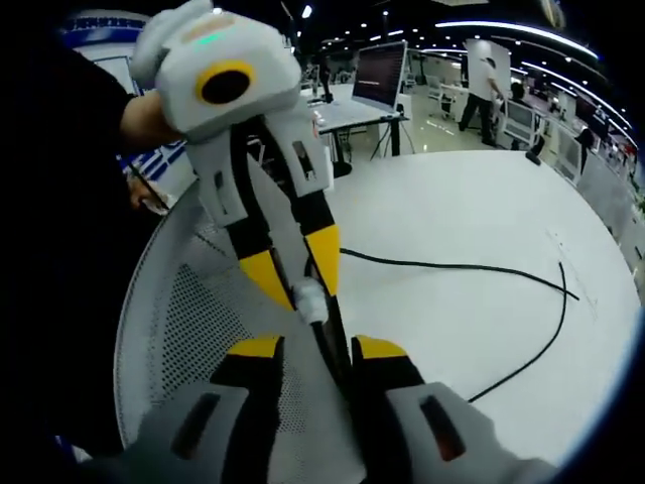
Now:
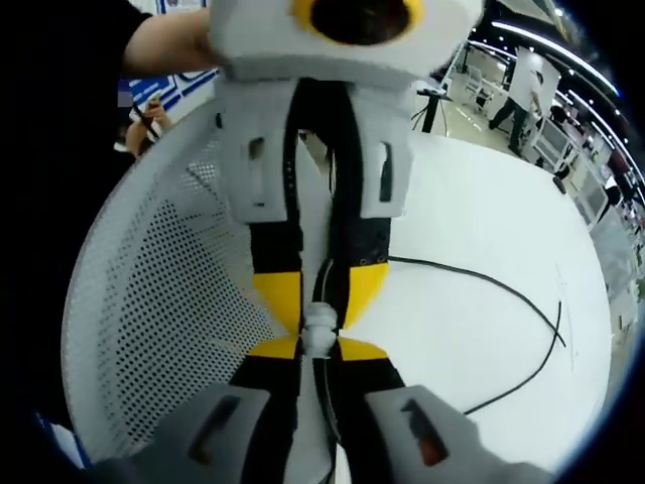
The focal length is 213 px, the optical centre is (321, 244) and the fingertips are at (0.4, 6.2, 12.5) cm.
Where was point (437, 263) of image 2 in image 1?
[427, 264]
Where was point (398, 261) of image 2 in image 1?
[386, 263]
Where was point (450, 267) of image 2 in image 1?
[440, 265]
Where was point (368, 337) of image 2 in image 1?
[386, 336]
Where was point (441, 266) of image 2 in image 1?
[431, 266]
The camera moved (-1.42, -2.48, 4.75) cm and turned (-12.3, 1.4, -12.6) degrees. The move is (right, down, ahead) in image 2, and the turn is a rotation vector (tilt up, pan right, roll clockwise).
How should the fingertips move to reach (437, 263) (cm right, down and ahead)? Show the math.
In image 1: (427, 264)
Lens distortion: too large to triangulate
Estimated depth ≈ 29.1 cm
Right of the camera ≈ 17.8 cm
Down from the camera ≈ 2.9 cm
From the fingertips = (right, down, depth) - fingertips = (17.8, 2.9, 29.1) - (0.4, 6.2, 12.5) = (17.4, -3.3, 16.6) cm
If I closed now, would that point be between the fingertips? no
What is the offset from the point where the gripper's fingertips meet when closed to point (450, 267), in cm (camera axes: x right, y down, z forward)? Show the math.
In image 1: (440, 265)
Lens distortion: too large to triangulate
Estimated depth ≈ 28.6 cm
Right of the camera ≈ 20.0 cm
Down from the camera ≈ 3.6 cm
From the fingertips = (right, down, depth) - fingertips = (20.0, 3.6, 28.6) - (0.4, 6.2, 12.5) = (19.6, -2.6, 16.1) cm
If I closed now, would that point be between the fingertips? no
